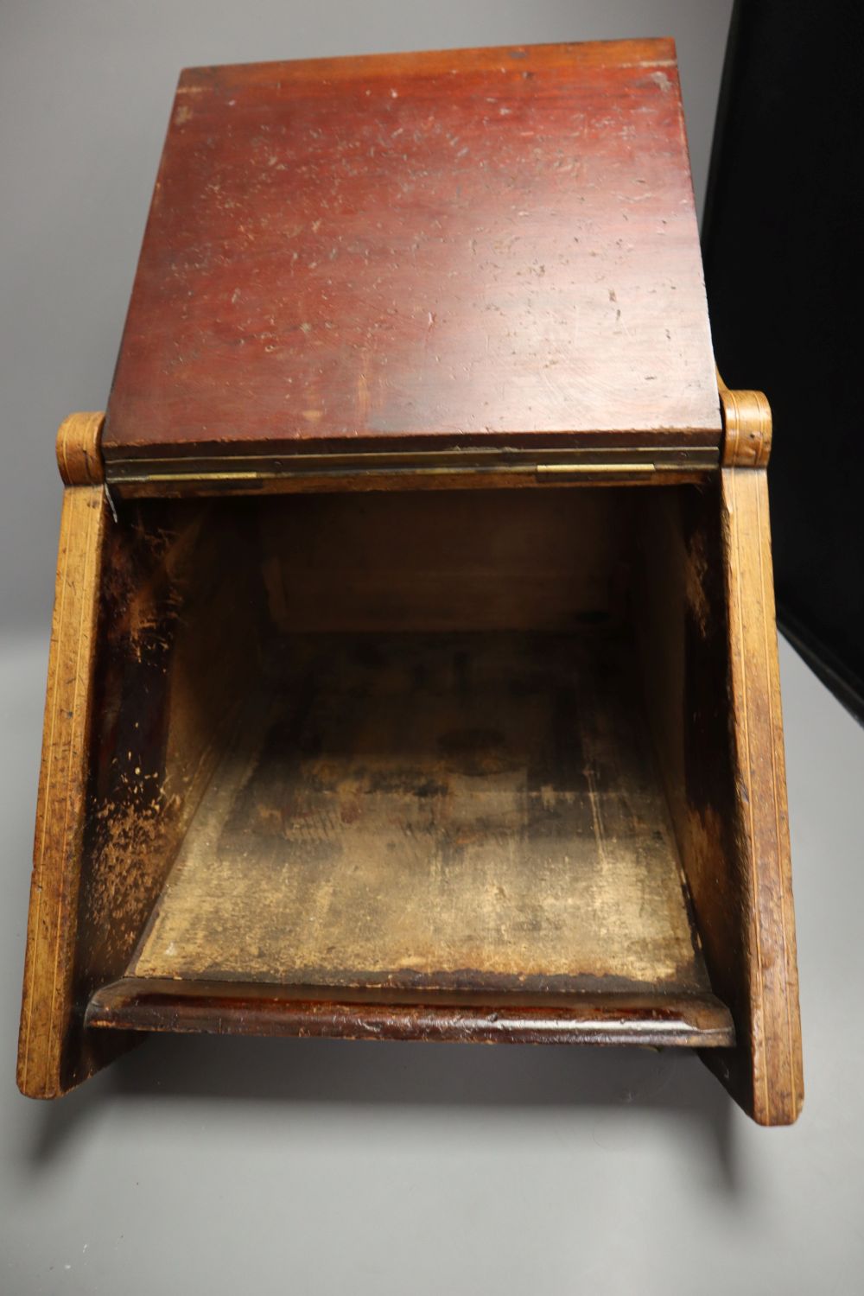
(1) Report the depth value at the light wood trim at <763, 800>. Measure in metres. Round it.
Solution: Approximately 0.59 metres
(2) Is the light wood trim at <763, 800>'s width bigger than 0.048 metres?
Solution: No
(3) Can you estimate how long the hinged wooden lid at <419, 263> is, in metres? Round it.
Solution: Approximately 0.32 metres
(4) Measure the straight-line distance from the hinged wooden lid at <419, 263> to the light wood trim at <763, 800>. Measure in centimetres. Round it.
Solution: Approximately 35 centimetres
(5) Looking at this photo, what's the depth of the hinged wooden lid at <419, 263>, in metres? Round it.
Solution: Approximately 0.66 metres
